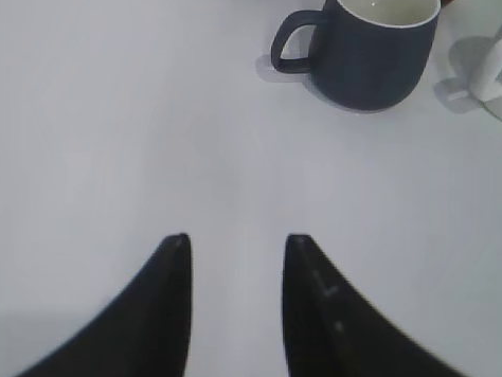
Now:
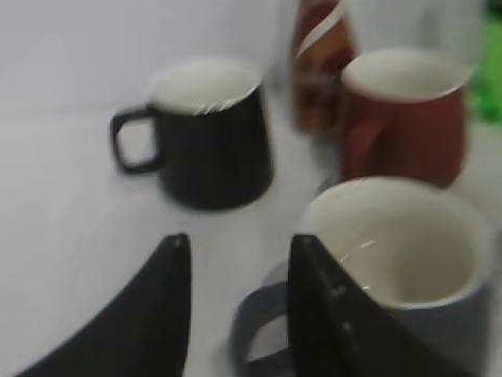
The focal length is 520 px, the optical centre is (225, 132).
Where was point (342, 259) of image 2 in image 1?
[353, 14]
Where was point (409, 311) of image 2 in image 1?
[380, 27]
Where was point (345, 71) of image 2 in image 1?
out of view
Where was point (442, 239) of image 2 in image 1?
[416, 12]
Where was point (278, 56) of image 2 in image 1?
out of view
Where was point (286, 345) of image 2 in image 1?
[303, 61]
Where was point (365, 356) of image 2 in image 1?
on the gripper
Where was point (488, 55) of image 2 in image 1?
out of view
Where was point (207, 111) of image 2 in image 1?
out of view
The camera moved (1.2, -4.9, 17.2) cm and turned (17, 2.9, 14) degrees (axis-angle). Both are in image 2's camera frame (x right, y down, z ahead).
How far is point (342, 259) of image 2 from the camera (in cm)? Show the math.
Same point in image 1: (353, 14)
Lens distortion: small
With the camera's turn undone = (353, 14) rotated by (-17, -2.9, -14) degrees = (310, 146)
Shift in y = 146 − 259 = -113 px
Pixels from centre = 146 − 132 = 14 px
Depth = (focal length × move down − pixels from centre × move ahead) / shift = (520 × (-4.9) − 14 × 17.2) / (-113) = (-2548 − 240.8) / (-113) = -2788.8 / (-113) = 24.7 cm
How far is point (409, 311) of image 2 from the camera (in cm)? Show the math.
Same point in image 1: (380, 27)
Lens distortion: small
With the camera's turn undone = (380, 27) rotated by (-17, -2.9, -14) degrees = (338, 152)
Shift in y = 152 − 311 = -159 px
Pixels from centre = 152 − 132 = 20 px
Depth = (focal length × move down − pixels from centre × move ahead) / shift = (520 × (-4.9) − 20 × 17.2) / (-159) = (-2548 − 344) / (-159) = -2892 / (-159) = 18.2 cm
